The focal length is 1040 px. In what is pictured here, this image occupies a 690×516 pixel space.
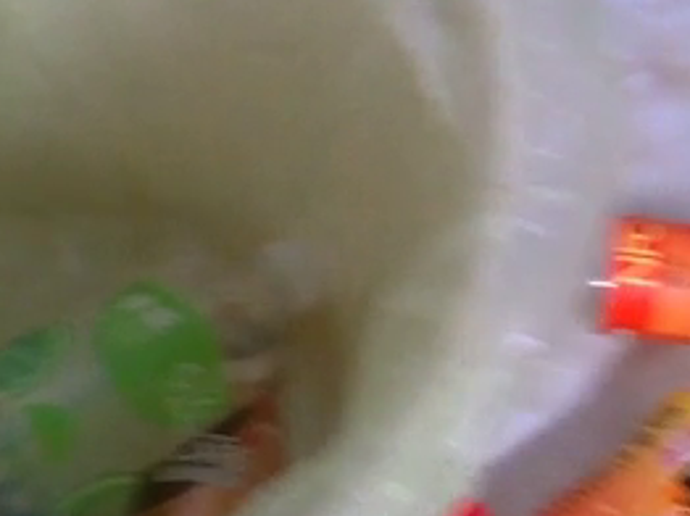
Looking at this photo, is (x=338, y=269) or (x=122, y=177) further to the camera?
(x=122, y=177)

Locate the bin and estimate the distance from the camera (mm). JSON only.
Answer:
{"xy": [467, 167], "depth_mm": 209}

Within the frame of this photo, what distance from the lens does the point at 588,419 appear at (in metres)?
0.493

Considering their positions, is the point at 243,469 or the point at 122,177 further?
the point at 122,177

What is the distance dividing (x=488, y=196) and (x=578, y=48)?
44mm

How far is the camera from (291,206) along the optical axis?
0.417 metres

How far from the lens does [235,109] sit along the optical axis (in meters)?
0.389

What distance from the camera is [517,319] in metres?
0.189

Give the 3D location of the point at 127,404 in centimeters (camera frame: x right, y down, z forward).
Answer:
(-7.7, 5.1, 38.5)

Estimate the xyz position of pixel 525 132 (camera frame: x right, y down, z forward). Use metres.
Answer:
(0.036, -0.025, 0.205)

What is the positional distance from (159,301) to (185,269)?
0.208ft

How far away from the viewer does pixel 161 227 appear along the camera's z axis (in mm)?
469

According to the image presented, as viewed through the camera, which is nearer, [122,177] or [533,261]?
[533,261]

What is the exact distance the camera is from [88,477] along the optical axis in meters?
0.383

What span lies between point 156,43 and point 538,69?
0.643 ft

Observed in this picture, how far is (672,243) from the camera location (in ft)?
1.540

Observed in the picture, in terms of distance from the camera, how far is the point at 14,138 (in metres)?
0.420

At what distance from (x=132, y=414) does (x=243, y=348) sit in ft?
0.223
